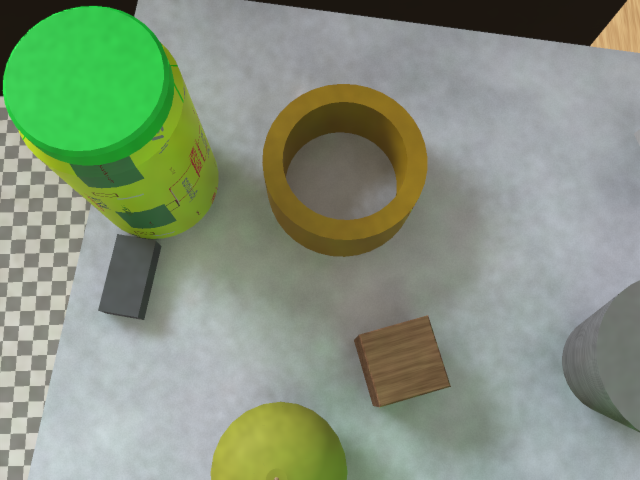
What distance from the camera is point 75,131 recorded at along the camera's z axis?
0.282 meters

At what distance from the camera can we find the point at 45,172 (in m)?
0.434

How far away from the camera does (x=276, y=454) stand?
0.329m

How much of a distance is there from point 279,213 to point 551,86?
220 mm

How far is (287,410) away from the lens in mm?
351

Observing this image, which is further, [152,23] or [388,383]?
[152,23]

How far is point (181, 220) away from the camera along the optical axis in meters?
0.398

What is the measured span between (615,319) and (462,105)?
0.187 metres

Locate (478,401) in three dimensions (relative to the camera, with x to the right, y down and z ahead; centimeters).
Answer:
(10.0, 10.2, 40.4)

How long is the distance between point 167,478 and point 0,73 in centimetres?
85.1

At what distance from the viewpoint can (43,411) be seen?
397 millimetres

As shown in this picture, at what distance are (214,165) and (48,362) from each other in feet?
0.536

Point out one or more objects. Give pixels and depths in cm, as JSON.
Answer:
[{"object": "block", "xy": [130, 277], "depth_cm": 40.2}]

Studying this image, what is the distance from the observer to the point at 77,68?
28.9cm

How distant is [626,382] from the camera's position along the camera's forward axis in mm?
328

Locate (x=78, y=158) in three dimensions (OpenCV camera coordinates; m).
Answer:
(-0.107, -0.036, 0.283)

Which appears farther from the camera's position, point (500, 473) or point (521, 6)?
point (521, 6)
